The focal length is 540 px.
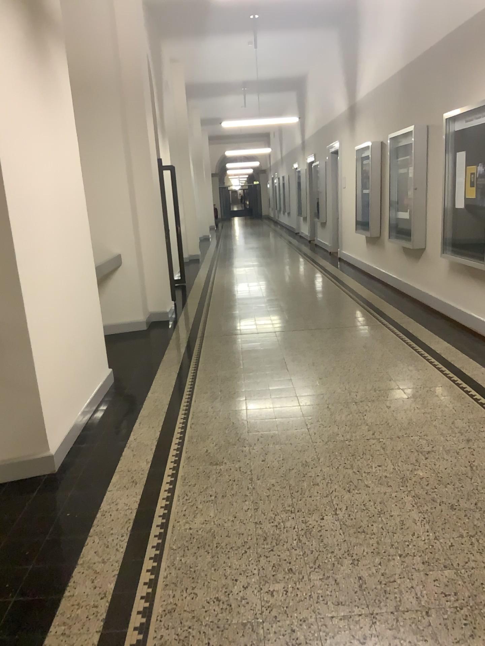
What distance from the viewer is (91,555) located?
240 centimetres

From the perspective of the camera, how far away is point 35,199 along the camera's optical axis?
321cm

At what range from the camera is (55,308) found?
3457 millimetres

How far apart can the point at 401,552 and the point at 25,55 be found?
342 centimetres

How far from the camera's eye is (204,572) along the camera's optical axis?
7.38 feet

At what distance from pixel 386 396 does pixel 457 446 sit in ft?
2.90

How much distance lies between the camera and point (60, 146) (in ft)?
12.3

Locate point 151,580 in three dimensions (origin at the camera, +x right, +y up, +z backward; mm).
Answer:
(-371, -1094, -2227)

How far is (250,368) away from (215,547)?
8.22ft

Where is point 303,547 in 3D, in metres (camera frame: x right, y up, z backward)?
(0.27, -1.02, -2.37)

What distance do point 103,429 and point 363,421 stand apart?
5.85ft

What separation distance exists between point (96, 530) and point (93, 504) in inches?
9.4

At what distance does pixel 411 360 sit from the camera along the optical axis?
4738 mm

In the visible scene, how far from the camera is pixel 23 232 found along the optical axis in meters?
2.99

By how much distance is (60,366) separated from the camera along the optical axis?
347cm

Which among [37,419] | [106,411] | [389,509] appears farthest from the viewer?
[106,411]

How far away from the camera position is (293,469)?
3043 mm

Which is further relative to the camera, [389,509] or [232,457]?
[232,457]

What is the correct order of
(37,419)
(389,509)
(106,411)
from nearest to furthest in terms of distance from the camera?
(389,509) < (37,419) < (106,411)

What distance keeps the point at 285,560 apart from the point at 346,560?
26 centimetres

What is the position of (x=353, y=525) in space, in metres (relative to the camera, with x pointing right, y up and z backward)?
(0.52, -0.97, -2.51)
